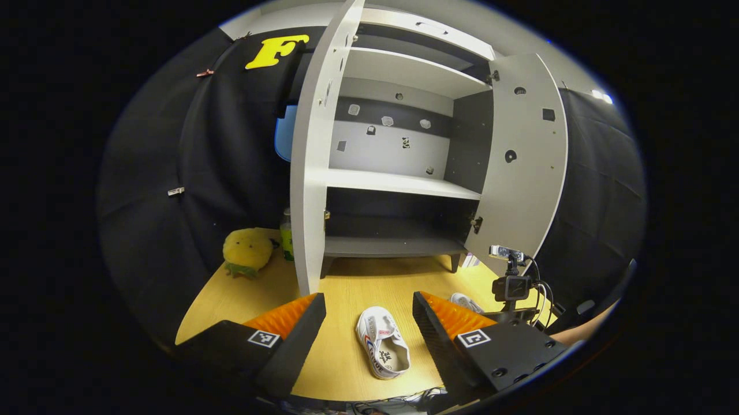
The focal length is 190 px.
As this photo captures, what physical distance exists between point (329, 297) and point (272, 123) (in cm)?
79.8

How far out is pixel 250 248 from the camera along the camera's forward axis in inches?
19.99

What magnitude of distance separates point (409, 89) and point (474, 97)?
25.7cm

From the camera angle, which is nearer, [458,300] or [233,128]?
[458,300]

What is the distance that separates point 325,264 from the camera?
1.649 ft

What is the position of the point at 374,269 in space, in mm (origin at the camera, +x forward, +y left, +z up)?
(596, -21, -233)

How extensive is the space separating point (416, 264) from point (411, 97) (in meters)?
0.735

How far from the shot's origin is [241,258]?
47.2 cm

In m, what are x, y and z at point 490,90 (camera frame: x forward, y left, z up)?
(0.378, -0.398, 0.439)

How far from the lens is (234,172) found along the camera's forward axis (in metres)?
0.685

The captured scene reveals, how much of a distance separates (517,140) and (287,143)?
827 millimetres

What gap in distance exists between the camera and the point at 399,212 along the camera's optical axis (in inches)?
29.80

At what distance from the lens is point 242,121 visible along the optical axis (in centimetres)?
60.4

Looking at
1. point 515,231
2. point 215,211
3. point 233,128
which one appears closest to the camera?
point 515,231

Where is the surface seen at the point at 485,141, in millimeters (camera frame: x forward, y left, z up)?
(463, -368, 243)

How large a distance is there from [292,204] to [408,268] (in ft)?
1.773

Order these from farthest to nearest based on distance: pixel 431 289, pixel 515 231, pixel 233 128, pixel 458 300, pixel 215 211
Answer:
1. pixel 215 211
2. pixel 233 128
3. pixel 431 289
4. pixel 458 300
5. pixel 515 231

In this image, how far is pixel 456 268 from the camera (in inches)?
23.10

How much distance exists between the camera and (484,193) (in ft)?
1.561

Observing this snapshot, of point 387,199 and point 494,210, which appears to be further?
point 387,199

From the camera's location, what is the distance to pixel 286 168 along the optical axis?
0.745 meters

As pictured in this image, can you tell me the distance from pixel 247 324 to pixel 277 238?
73.0cm

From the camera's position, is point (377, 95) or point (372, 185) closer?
point (372, 185)
